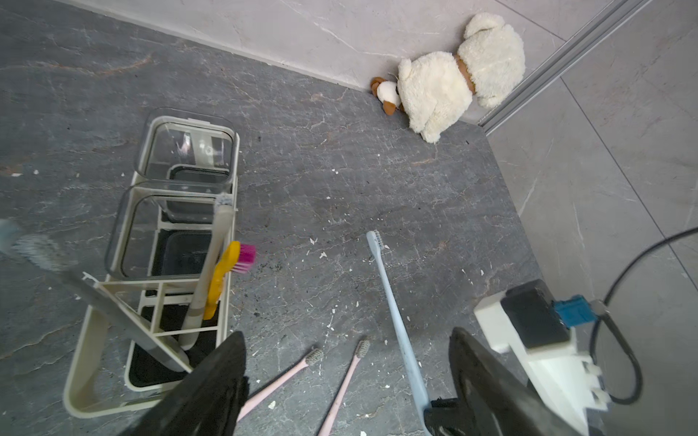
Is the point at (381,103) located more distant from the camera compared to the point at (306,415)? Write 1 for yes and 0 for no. 1
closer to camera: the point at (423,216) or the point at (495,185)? The point at (423,216)
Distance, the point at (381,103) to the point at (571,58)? 43.0 centimeters
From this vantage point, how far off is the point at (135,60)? 35.8 centimeters
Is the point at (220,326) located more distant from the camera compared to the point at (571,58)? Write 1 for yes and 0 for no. 0
